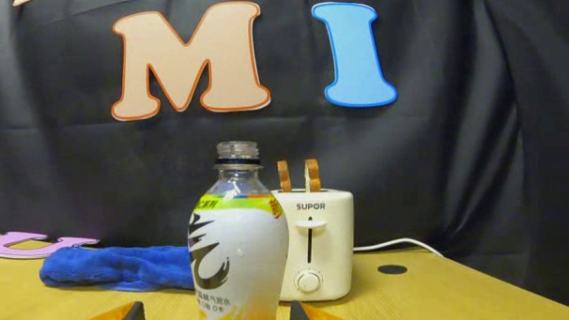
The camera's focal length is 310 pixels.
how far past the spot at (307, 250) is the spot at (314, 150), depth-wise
0.302 meters
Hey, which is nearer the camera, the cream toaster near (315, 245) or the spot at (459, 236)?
the cream toaster near (315, 245)
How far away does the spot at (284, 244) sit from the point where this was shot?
0.182 meters
